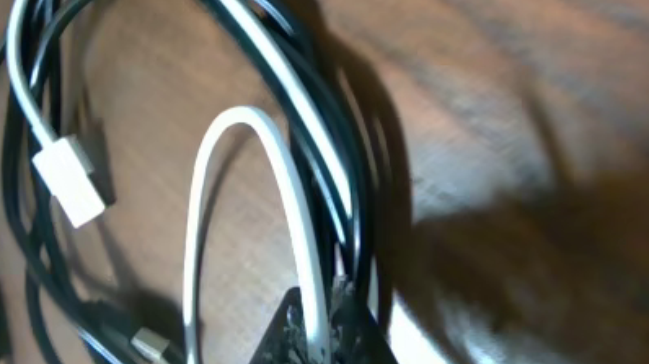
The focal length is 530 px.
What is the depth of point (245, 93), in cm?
13.1
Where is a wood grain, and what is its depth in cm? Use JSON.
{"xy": [576, 4], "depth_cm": 8.7}
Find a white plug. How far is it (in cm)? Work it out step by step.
Position in the image: (61, 160)
Opposite edges: (50, 145), (95, 216)
Size in pixels = √((95 − 50)² + (216 − 145)²) = 84 px
Real size ≈ 2.5 cm
Depth = focal length × real size / size in pixels = 530 × 2.5 / 84 = 15.8 cm
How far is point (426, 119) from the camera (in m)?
0.10
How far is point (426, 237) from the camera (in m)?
0.10
